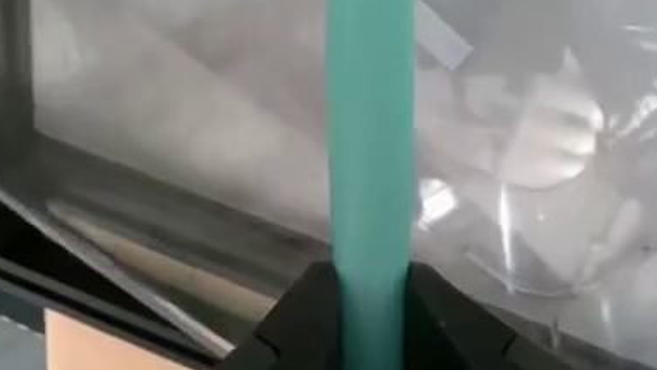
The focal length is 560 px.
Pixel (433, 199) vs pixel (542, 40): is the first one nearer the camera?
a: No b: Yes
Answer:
a
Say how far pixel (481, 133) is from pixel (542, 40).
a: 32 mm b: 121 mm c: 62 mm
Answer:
a
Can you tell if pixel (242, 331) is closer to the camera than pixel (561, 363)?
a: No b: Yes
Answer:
a
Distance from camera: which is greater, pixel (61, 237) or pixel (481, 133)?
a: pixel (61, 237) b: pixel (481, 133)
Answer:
a
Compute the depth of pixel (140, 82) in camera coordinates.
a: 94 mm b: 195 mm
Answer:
b
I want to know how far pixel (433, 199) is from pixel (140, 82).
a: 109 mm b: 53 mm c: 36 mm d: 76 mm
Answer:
a
